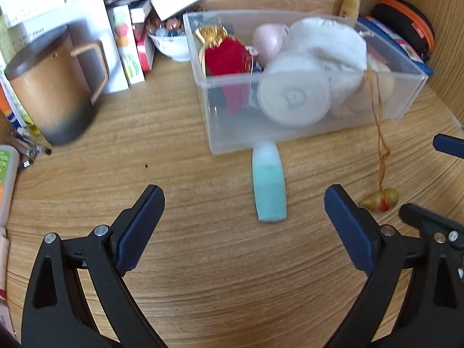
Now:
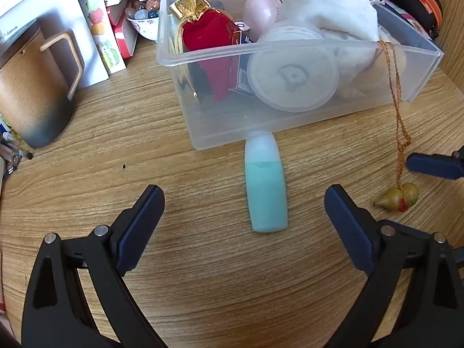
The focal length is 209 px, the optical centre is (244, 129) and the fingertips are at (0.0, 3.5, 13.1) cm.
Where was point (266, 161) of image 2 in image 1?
[269, 165]
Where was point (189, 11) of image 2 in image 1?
[210, 37]
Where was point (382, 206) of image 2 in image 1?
[366, 206]
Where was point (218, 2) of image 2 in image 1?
[230, 24]
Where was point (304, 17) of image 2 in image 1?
[305, 48]
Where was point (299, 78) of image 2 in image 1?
[299, 99]
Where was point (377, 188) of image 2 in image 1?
[362, 192]
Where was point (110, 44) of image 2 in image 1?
[132, 57]
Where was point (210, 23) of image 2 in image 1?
[227, 50]
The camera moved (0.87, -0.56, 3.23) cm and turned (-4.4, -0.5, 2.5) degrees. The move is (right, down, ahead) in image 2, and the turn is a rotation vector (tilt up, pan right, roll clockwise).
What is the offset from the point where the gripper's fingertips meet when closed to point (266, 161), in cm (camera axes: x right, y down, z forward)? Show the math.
In image 1: (269, 165)
Lens distortion: small
With the camera's turn undone = (269, 165) rotated by (4.4, 0.5, -2.5) degrees = (272, 148)
Parallax in y = 148 - 161 = -13 px
Pixels from centre = 148 - 129 = 19 px
Depth = (focal length * move down - pixels from centre * move ahead) / parallax = (209 * (-0.56) - 19 * 3.23) / (-13) = (-117.04 - 61.37) / (-13) = -178.41 / (-13) = 13.7 cm
Right of the camera = (x - centre x) * depth / focal length = (266 - 244) * 13.7 / 209 = 1.4 cm
Down from the camera = (y - centre y) * depth / focal length = (161 - 129) * 13.7 / 209 = 2.1 cm
Offset = (right, down, depth) - fingertips = (1.4, 2.1, 13.7) - (0.0, 3.5, 13.1) = (1.4, -1.4, 0.6) cm
Would closing now pinch that exact spot? maybe
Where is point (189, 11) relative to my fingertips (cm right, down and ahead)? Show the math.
In image 1: (210, 37)
Lens distortion: too large to triangulate
Depth by eye ≈ 13.4 cm
Right of the camera ≈ -4.1 cm
Down from the camera ≈ -8.8 cm
Offset = (right, down, depth) - fingertips = (-4.1, -8.8, 13.4) - (0.0, 3.5, 13.1) = (-4.1, -12.3, 0.3) cm
Would closing now pinch that exact spot? no
